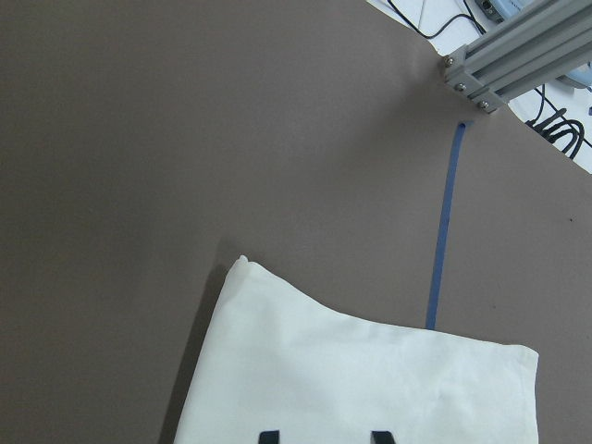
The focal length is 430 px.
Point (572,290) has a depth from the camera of 44.9 centimetres.
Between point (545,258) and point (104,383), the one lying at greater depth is point (545,258).
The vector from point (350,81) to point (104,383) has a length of 27.7 centimetres.
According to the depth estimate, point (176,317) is 24.6 centimetres from the camera.
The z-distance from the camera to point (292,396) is 27.0 centimetres.
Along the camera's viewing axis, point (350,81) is 35.2 centimetres out.
